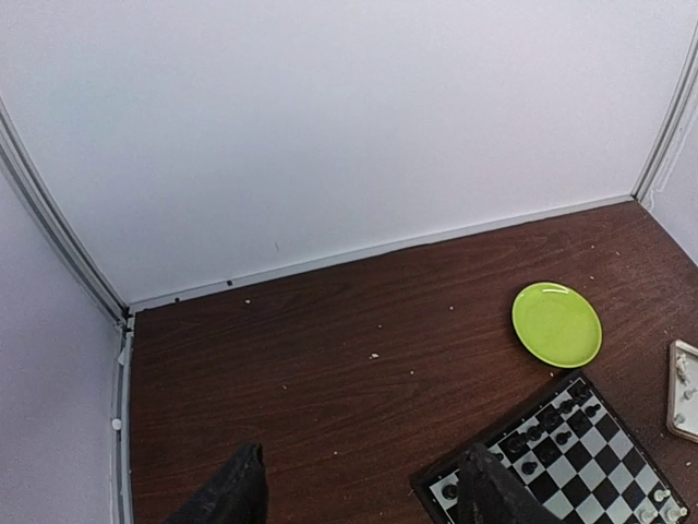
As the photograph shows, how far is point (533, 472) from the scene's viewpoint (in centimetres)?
35.2

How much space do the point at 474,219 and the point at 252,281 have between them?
0.411 m

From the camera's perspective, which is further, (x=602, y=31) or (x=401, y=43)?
(x=602, y=31)

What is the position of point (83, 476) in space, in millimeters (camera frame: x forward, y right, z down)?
(319, -341, 252)

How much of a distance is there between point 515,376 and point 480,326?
90 mm

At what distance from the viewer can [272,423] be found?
42.5cm

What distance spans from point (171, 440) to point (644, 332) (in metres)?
0.734

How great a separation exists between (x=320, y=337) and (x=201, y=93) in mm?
356

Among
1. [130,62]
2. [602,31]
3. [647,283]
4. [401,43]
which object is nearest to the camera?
[130,62]

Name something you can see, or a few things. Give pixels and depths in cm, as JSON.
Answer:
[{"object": "lime-green plate", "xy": [556, 323], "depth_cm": 49.8}]

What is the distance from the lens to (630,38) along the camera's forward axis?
43.5cm

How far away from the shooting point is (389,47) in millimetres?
394

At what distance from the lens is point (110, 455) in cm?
39.5

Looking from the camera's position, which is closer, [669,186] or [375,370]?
[375,370]

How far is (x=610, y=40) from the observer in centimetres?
43.4

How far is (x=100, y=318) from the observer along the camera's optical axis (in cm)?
50.8

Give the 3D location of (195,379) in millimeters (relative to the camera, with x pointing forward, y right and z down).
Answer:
(463, -226, 148)

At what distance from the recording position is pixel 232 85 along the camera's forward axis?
14.86 inches
